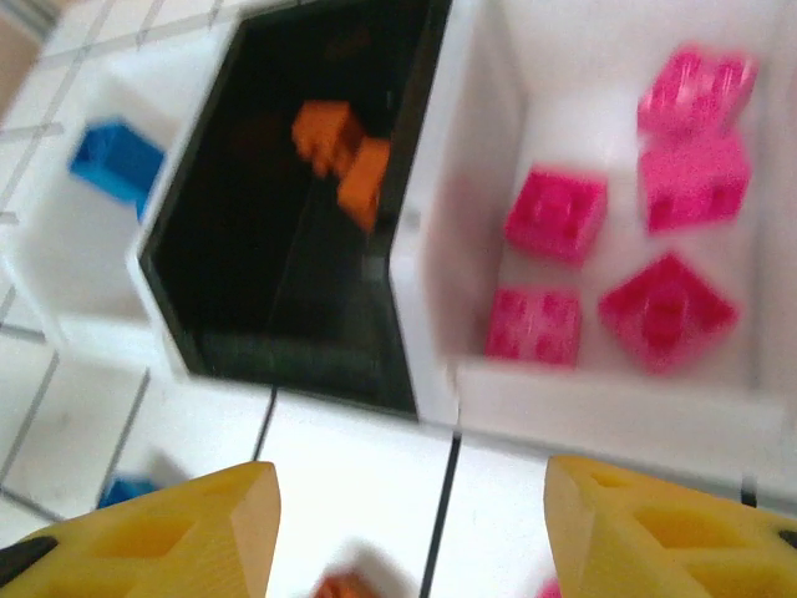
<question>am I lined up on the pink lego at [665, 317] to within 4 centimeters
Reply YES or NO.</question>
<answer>NO</answer>
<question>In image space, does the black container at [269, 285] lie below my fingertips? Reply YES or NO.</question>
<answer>NO</answer>
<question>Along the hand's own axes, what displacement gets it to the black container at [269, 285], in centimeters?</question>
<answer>left 7.1 centimeters / down 3.6 centimeters / forward 17.2 centimeters</answer>
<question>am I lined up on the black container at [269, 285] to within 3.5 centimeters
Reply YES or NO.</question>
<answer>NO</answer>
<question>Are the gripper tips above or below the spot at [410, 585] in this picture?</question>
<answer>above</answer>
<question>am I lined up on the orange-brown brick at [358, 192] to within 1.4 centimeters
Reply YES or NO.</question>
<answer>NO</answer>
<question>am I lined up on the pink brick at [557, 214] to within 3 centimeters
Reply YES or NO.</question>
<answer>NO</answer>
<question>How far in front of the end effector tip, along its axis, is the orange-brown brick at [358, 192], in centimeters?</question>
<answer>about 16.0 centimeters</answer>
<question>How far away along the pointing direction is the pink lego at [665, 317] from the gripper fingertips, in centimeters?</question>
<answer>about 7.7 centimeters</answer>
